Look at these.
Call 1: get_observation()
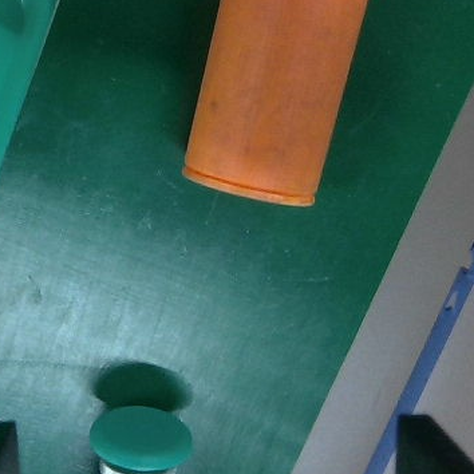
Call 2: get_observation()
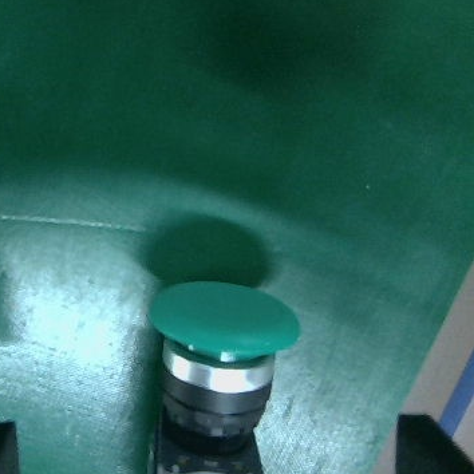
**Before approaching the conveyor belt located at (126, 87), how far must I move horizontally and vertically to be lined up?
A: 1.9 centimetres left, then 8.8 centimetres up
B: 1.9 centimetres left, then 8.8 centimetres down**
A

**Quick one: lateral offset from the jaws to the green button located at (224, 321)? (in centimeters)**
0.5 centimetres right

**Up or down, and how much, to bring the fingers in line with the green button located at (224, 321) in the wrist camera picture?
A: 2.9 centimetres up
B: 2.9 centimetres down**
A

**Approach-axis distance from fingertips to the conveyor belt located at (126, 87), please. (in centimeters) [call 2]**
0.8 centimetres

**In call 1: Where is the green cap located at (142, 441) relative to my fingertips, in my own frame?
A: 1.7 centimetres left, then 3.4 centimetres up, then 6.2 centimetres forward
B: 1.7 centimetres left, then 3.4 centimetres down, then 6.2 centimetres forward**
B

